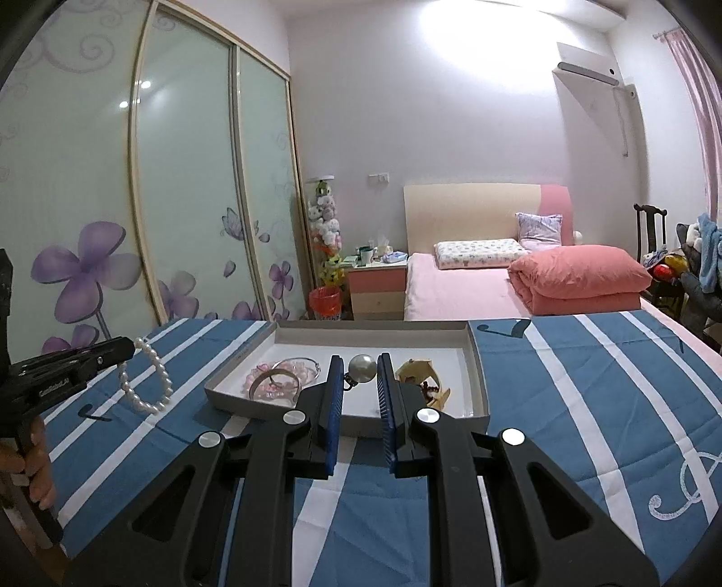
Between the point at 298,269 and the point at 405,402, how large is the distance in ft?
7.41

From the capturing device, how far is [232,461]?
0.203ft

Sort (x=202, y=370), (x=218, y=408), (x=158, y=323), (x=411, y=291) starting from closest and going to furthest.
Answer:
(x=218, y=408) < (x=202, y=370) < (x=158, y=323) < (x=411, y=291)

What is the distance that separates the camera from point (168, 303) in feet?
3.25

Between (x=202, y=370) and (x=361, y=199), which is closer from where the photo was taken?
(x=202, y=370)

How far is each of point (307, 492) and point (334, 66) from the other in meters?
2.77

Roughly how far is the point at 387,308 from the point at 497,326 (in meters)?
1.69

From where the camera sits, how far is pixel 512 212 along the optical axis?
193.6 cm

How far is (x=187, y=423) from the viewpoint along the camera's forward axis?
0.905 feet

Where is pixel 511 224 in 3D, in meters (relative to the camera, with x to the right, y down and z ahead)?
(1.209, -0.551, 1.963)

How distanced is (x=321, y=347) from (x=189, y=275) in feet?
3.36

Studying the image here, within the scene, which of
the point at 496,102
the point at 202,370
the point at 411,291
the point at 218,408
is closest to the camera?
the point at 218,408

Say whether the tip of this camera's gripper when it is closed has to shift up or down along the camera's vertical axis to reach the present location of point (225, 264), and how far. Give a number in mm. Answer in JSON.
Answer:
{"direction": "up", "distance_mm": 193}

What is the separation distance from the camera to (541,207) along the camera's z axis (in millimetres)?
1856

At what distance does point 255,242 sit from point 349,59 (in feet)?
6.07

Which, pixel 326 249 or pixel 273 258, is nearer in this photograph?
pixel 273 258

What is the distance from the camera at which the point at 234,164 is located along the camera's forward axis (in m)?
1.43

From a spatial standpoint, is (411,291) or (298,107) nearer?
(411,291)

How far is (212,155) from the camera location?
48.43 inches

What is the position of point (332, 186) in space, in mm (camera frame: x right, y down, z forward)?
(-244, -908, 2244)

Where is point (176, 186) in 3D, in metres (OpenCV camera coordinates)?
(-0.845, -0.487, 1.005)

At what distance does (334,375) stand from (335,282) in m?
2.17

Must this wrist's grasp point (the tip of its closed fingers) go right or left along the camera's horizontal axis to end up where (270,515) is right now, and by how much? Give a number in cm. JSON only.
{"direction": "left", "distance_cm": 2.0}

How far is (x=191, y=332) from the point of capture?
55.1 centimetres

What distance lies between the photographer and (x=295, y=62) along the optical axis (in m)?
1.90

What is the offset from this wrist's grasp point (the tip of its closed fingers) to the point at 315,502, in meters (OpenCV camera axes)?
(-0.039, 0.139, 0.054)

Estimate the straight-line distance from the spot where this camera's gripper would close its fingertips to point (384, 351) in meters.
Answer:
0.29
